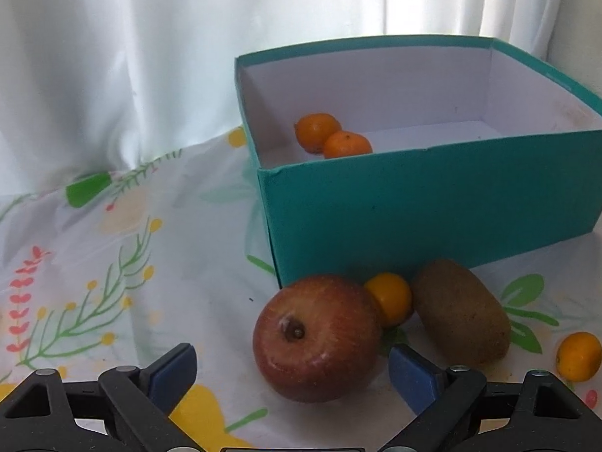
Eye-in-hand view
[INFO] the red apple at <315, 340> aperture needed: 6.2 cm
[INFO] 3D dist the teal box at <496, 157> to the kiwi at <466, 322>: 9.0 cm
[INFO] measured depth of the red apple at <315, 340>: 16.3 cm
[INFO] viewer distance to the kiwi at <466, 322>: 18.1 cm
